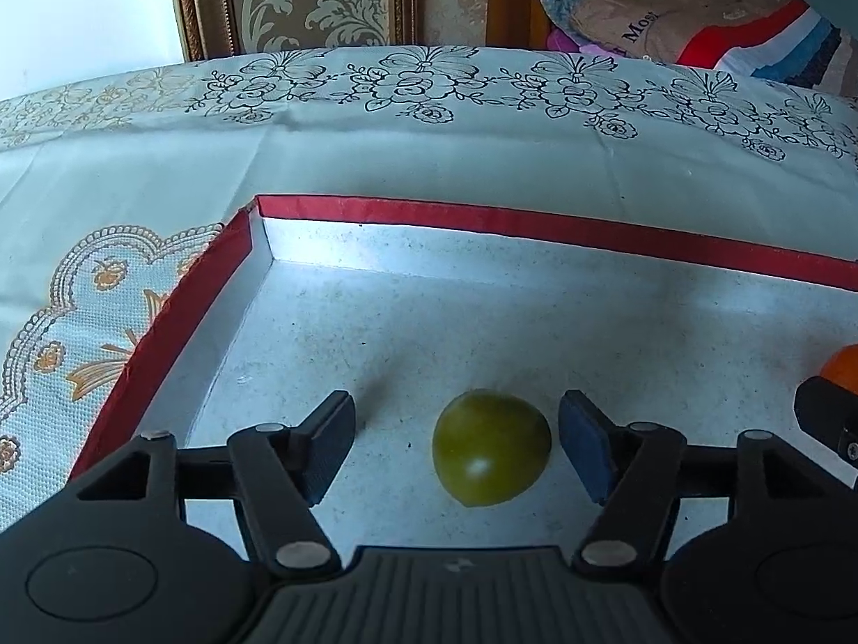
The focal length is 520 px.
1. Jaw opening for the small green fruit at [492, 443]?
Approx. 3.3 cm.
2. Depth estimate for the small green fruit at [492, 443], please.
Approx. 13.4 cm.
